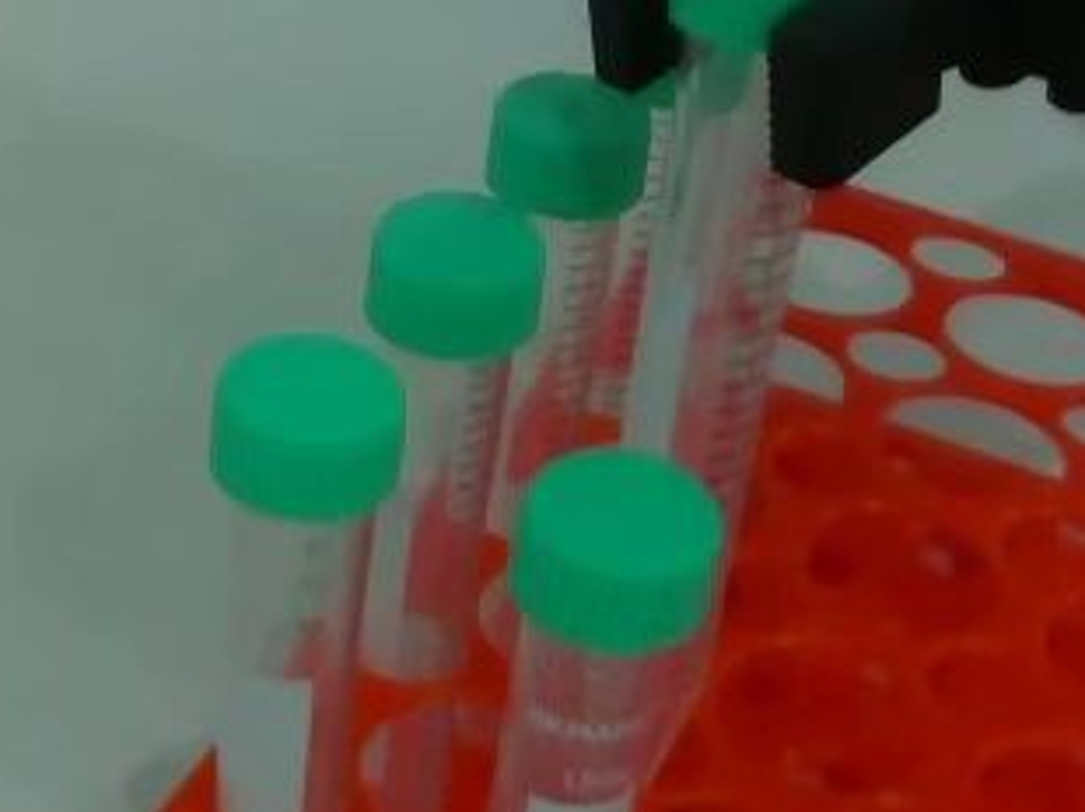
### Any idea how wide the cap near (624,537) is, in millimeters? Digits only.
19

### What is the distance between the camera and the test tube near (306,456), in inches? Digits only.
8.6

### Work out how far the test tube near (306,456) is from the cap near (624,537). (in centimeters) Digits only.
3.4

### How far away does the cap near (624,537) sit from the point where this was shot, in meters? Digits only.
0.209

